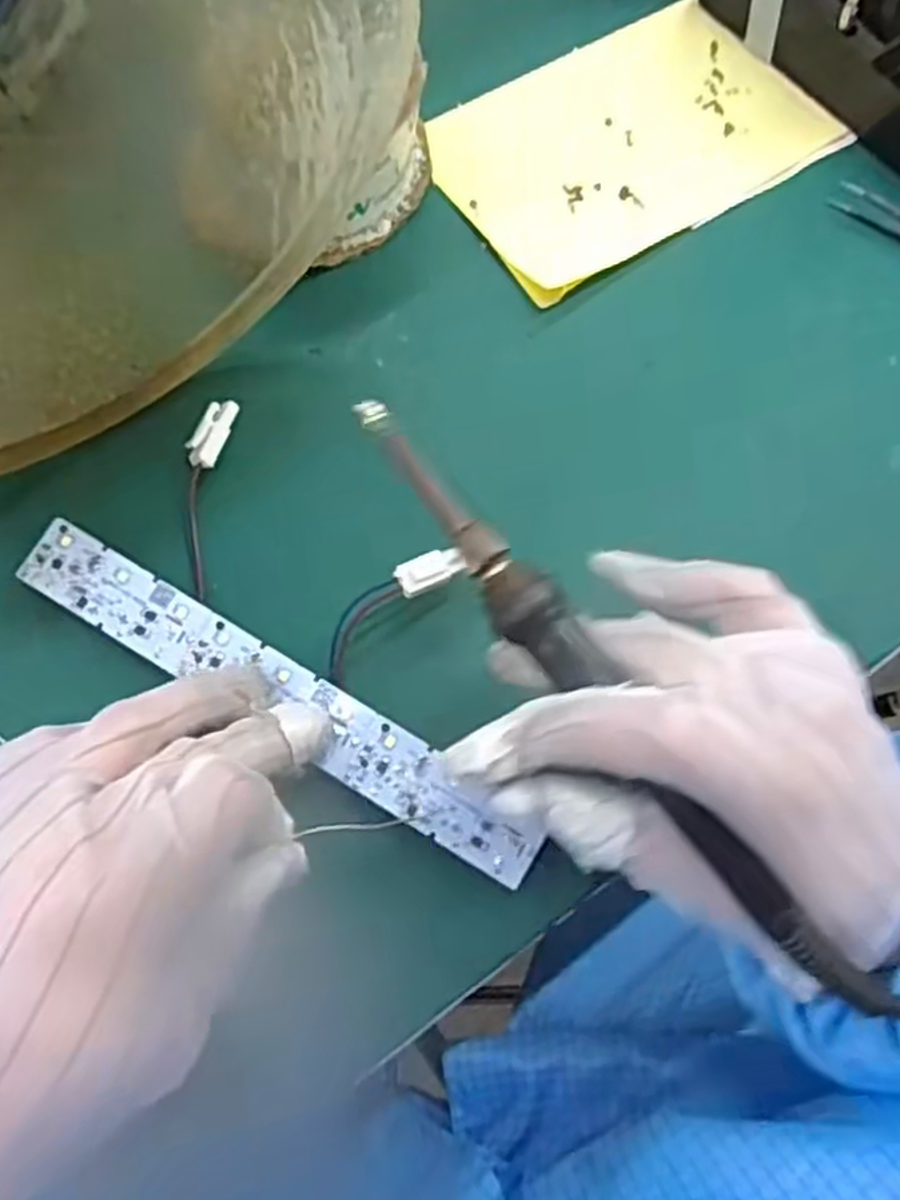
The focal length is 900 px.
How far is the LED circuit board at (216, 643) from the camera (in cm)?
28.8
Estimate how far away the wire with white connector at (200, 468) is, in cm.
31.5
